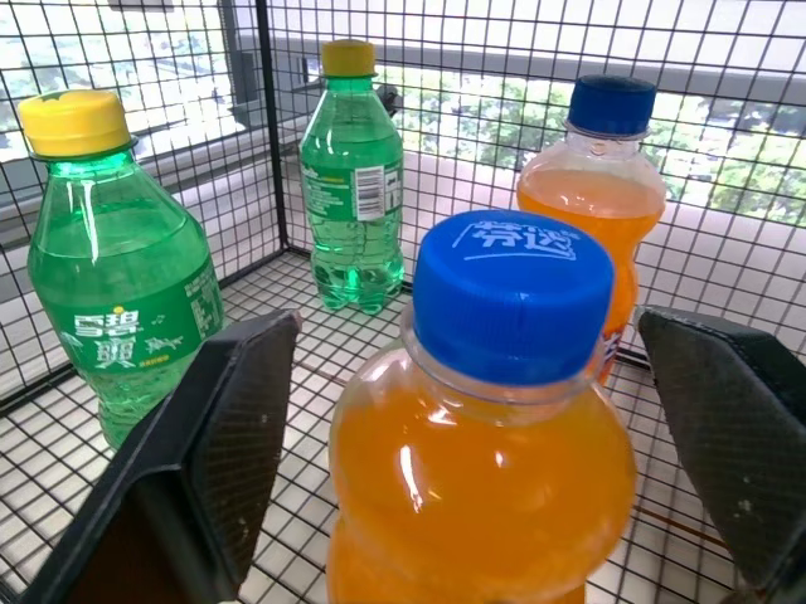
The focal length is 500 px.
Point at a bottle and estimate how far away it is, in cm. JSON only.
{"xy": [498, 441], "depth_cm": 8.2}
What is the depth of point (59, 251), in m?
0.166
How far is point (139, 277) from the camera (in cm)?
17.3
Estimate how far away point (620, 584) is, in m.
0.199
